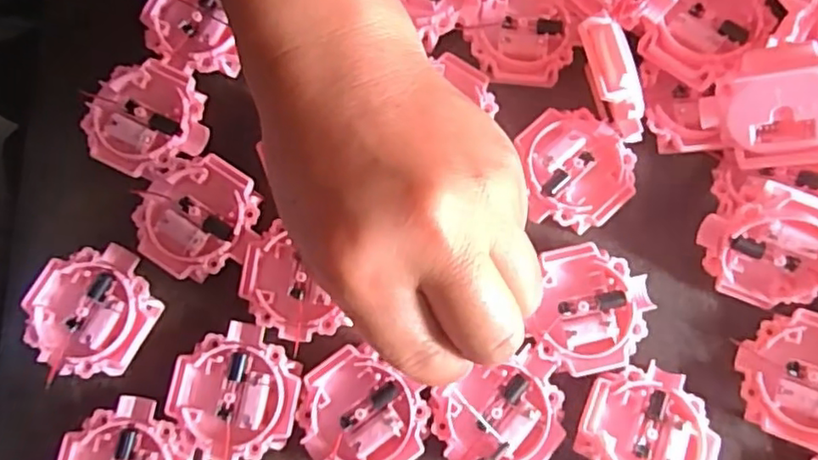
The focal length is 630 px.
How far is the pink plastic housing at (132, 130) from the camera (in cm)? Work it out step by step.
Edge pixels: (81, 127), (207, 128)
True span ≈ 5.7 cm
Span in pixels = sqrt((207 - 81)^2 + (128 - 127)^2) = 126 px
Depth = focal length * true span / span in pixels = 630 * 5.7 / 126 = 28.5 cm
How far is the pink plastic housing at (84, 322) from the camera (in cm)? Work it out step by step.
Edge pixels: (20, 306), (165, 306)
True span ≈ 6.1 cm
Span in pixels = 165 - 20 = 145 px
Depth = focal length * true span / span in pixels = 630 * 6.1 / 145 = 26.5 cm
